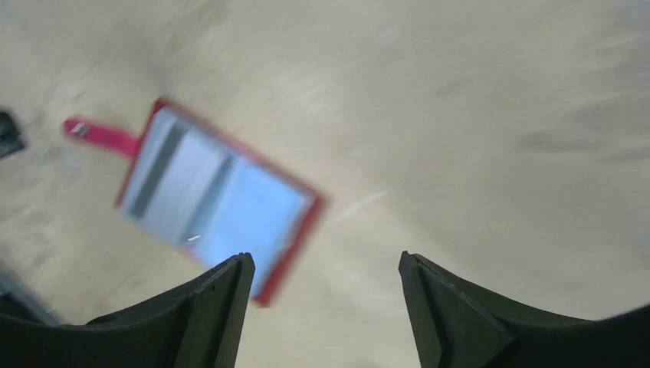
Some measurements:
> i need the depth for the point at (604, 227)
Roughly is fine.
approx. 0.19 m
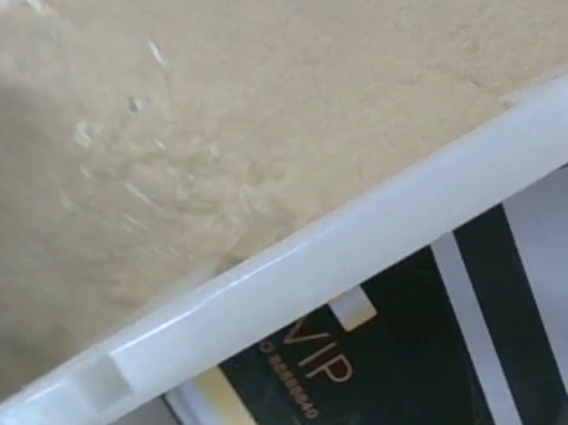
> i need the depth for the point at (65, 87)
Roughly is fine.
approx. 0.20 m
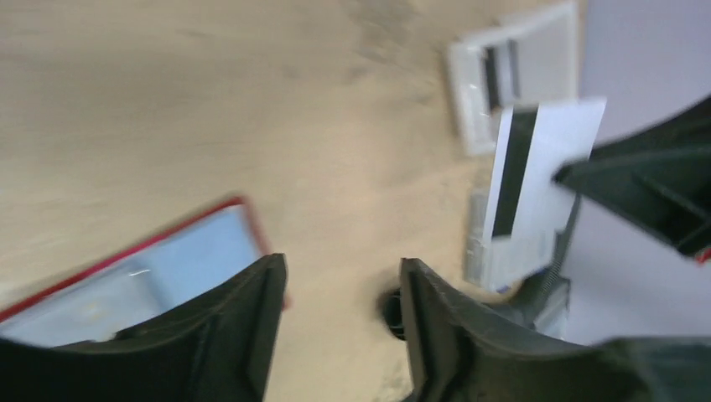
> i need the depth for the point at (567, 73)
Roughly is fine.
approx. 0.45 m
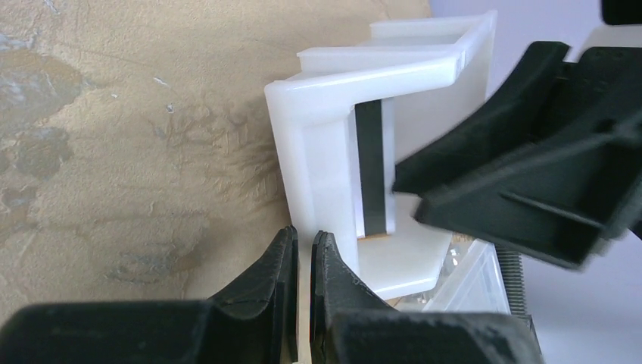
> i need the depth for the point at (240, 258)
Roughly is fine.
approx. 0.17 m
